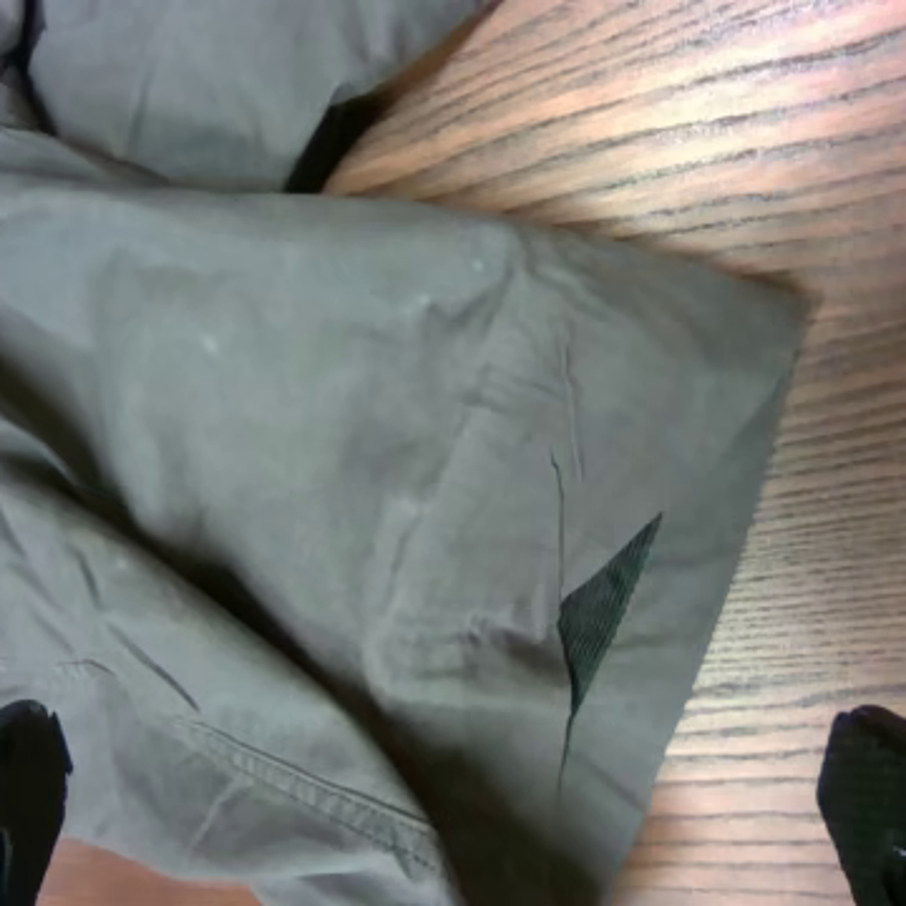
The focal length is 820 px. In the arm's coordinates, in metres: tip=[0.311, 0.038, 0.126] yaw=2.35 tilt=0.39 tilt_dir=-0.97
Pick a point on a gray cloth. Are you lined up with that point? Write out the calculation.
Gray cloth: pixel (202, 464)
Where the gripper would land: (637, 420)
Error right in the picture ≈ -0.132 m
Error up in the picture ≈ -0.030 m
Picture right, in the arm's axes = (cos(yaw), sin(yaw)) = (cos(2.35), sin(2.35)) = (-0.703, 0.711)
Picture up, in the arm's axes = (-sin(yaw), cos(yaw)) = (-0.711, -0.703)
Move = error right · picture right + error up · picture up = -0.132 · (-0.703, 0.711) + (-0.030) · (-0.711, -0.703) = (0.114, -0.073) m
Target = tip + move = (0.311, 0.038) + (0.114, -0.073) = (0.425, -0.035) m
Length of the move = √(0.114² + (-0.073)²) = 0.135 m
Lined up (within 0.02 m)? 0.135 ≥ 0.02, so no
